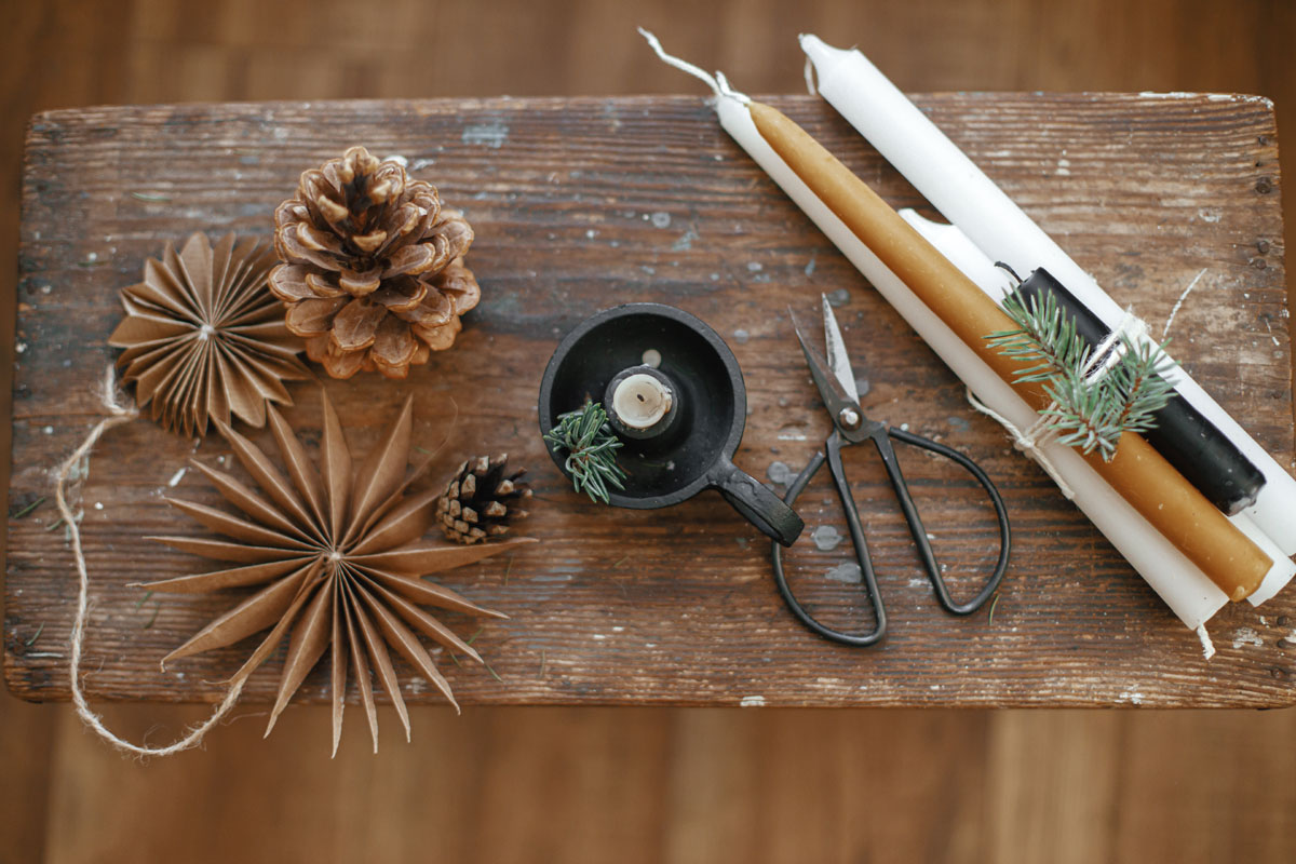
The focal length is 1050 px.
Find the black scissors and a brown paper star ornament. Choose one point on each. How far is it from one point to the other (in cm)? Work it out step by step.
Black scissors: at (880, 436), depth ≈ 39.6 cm
Brown paper star ornament: at (328, 563), depth ≈ 39.5 cm
Difference across the image ≈ 21.2 cm
Depth difference = 39.6 - 39.5 = 0.1 cm
Total distance = √(difference across the image² + depth difference²) = √(21.2² + 0.1²) = 21.2 cm
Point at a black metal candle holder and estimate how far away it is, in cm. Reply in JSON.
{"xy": [685, 420], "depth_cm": 38.7}
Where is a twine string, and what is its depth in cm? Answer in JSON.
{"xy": [78, 632], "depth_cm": 40.1}
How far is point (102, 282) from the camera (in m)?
0.419
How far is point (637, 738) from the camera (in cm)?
55.9
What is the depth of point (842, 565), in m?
0.400
